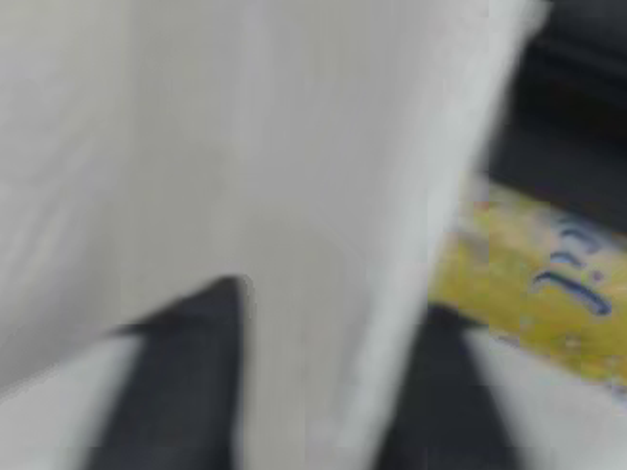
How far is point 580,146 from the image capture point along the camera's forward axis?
499mm

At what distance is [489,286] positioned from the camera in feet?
1.173

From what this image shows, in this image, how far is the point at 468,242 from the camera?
36.5cm

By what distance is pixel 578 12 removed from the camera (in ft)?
1.793

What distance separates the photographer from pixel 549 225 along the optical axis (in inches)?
14.48

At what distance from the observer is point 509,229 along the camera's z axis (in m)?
0.366
